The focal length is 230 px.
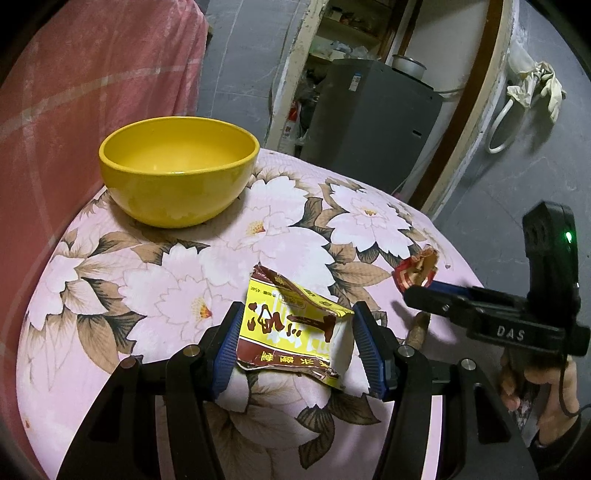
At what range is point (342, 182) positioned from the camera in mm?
266

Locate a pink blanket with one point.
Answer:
(74, 92)

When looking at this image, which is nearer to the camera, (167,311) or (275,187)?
(167,311)

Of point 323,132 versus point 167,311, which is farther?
point 323,132

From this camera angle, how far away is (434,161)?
79.3cm

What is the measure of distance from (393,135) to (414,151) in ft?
0.58

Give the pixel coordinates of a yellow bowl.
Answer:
(177, 170)

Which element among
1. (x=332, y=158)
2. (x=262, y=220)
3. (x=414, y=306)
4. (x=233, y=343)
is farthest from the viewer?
(x=332, y=158)

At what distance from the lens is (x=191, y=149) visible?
8.09 inches

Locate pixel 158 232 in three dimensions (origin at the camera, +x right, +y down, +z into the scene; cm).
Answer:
(-10.8, -1.3, 15.4)

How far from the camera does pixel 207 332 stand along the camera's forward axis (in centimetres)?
8.7

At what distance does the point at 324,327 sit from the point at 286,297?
0.085ft

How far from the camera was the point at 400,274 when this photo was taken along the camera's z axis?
18.6 centimetres

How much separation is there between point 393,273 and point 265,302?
134mm

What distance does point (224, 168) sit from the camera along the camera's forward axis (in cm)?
13.0

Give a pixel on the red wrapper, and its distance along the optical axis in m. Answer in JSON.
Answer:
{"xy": [416, 273], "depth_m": 0.174}

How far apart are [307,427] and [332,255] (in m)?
0.14

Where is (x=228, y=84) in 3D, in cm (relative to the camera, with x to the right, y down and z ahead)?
(-16.8, -40.8, 43.5)

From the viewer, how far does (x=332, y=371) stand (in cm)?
10.9

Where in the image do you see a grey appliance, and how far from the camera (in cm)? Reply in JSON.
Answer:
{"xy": [369, 122], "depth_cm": 88.8}

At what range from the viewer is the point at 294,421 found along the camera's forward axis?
88mm
